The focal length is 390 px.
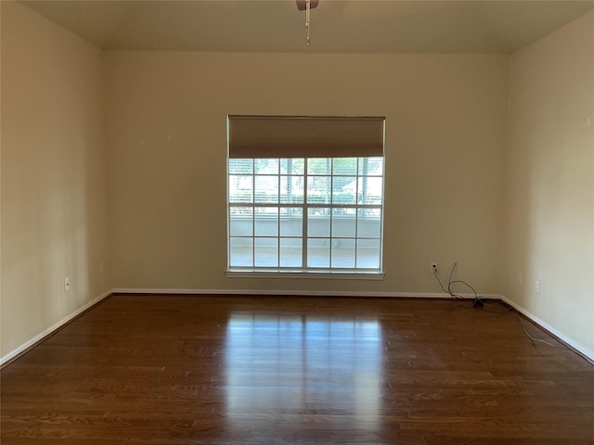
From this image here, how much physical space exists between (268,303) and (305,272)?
0.60 metres

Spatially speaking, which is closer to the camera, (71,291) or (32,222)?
(32,222)

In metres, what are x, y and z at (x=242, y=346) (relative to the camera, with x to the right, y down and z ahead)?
(-0.44, 1.01, 3.20)

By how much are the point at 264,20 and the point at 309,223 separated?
2199 millimetres

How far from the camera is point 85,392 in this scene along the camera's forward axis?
2.48 meters

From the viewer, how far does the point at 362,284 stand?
4.56m

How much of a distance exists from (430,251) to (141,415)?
338cm

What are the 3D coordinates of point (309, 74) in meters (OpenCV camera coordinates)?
(0.14, -1.64, 4.35)

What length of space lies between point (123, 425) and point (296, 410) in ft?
3.15

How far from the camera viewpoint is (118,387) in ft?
8.35

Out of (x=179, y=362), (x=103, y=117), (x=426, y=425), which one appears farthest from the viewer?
(x=103, y=117)

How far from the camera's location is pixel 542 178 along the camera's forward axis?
3.70 meters

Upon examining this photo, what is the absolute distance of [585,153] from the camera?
3141 mm

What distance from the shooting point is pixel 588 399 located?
8.03ft

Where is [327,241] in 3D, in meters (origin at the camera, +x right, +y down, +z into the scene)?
(0.36, 0.22, 4.64)

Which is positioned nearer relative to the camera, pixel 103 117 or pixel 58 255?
pixel 58 255

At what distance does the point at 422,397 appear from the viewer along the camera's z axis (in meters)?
2.46

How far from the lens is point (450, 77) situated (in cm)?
430

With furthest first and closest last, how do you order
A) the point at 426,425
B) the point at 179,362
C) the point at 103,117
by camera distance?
the point at 103,117, the point at 179,362, the point at 426,425

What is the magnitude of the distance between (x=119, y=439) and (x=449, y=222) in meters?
3.75

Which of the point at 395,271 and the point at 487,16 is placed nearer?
the point at 487,16

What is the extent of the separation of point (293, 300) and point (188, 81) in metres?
2.72

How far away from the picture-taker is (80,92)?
3904 mm
